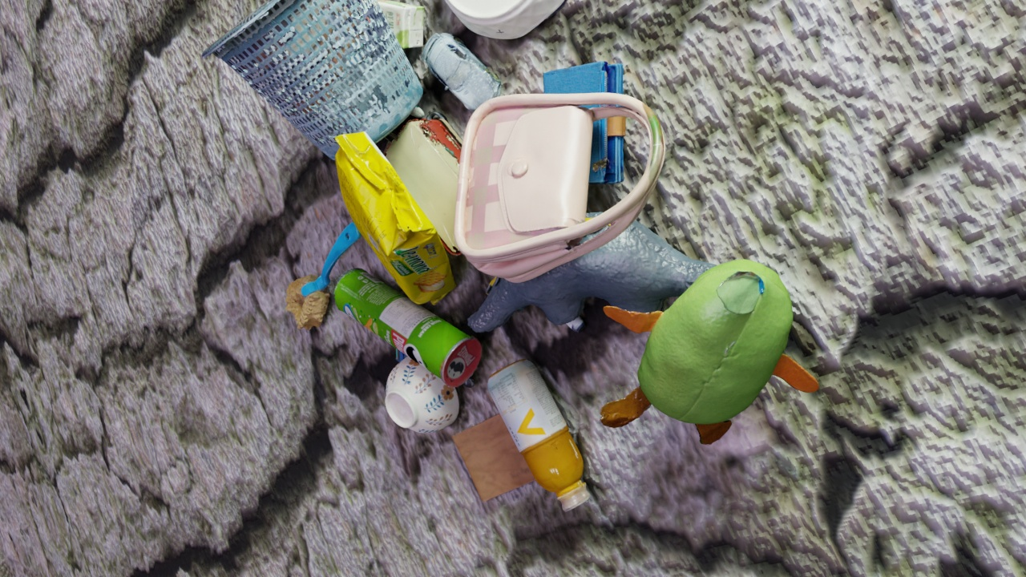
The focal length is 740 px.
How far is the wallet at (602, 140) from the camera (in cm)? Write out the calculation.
Edge pixels: (590, 63), (591, 184)
True span across the line of sight ≈ 13.8 cm
Apparent span = sqrt((591 - 590)^2 + (184 - 63)^2) = 121 px
Distance = focal length * true span / apparent span = 740 * 13.8 / 121 = 84.4 cm
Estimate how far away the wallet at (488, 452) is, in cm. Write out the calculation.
Edge pixels: (476, 424), (508, 492)
True span across the line of sight ≈ 10.0 cm
Apparent span = sqrt((508 - 476)^2 + (492 - 424)^2) = 75 px
Distance = focal length * true span / apparent span = 740 * 10.0 / 75 = 98.7 cm
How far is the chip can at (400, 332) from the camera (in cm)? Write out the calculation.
Edge pixels: (335, 284), (475, 369)
True span across the line of sight ≈ 22.6 cm
Apparent span = sqrt((475 - 335)^2 + (369 - 284)^2) = 164 px
Distance = focal length * true span / apparent span = 740 * 22.6 / 164 = 102.0 cm
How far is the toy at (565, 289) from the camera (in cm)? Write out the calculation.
Edge pixels: (474, 332), (675, 249)
True span across the line of sight ≈ 24.3 cm
Apparent span = sqrt((675 - 474)^2 + (332 - 249)^2) = 217 px
Distance = focal length * true span / apparent span = 740 * 24.3 / 217 = 82.9 cm
